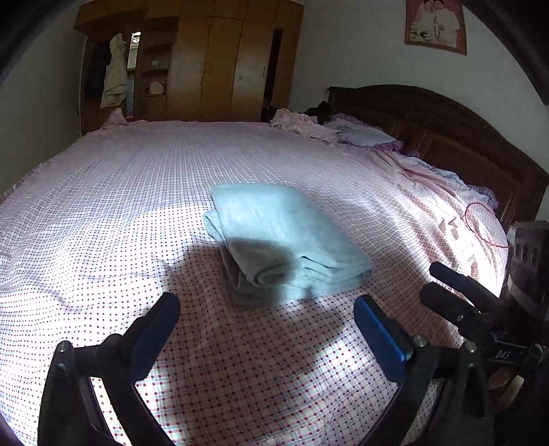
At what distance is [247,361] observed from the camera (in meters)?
0.133

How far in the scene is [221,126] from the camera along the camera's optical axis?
1.058 meters

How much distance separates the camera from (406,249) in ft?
0.948

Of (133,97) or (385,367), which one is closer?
(385,367)

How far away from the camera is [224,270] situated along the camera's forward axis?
20.3cm

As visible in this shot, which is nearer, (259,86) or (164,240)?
(164,240)

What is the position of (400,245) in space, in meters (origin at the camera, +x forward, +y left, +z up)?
(0.295, -0.226, -0.018)

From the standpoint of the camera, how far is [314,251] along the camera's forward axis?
0.181 meters

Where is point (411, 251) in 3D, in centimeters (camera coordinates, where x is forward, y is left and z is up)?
(28.4, -24.1, -2.8)

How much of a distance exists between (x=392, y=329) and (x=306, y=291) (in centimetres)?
12.1

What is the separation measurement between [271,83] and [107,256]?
3026mm

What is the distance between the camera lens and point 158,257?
0.203 metres

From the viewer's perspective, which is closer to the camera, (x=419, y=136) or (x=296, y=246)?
(x=296, y=246)

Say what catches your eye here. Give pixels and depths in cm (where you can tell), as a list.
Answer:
- light blue pants (281,240)
- wooden wardrobe (213,65): 201.2 cm
- red cord (483,239)
- dark wooden headboard (446,130)
- pink checked bed sheet (120,213): 25.4 cm

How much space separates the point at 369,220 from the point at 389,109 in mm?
1550

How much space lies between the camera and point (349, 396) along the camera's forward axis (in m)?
0.113

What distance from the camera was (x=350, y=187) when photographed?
1.584 feet

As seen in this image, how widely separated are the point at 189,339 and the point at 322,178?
46.8cm
